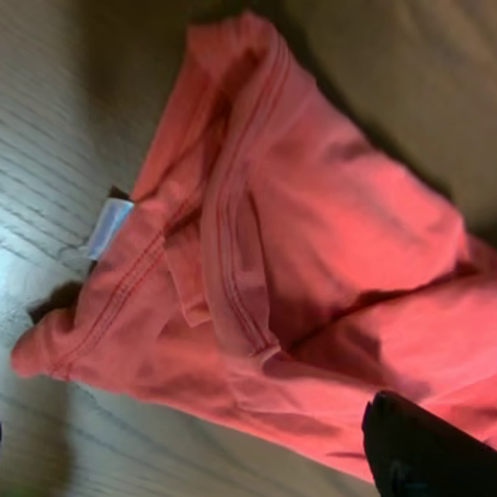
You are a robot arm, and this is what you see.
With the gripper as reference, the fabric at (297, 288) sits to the right.
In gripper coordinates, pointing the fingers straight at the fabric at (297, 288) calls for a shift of 60 mm to the right and 48 mm down.
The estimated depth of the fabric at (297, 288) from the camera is 238 mm.
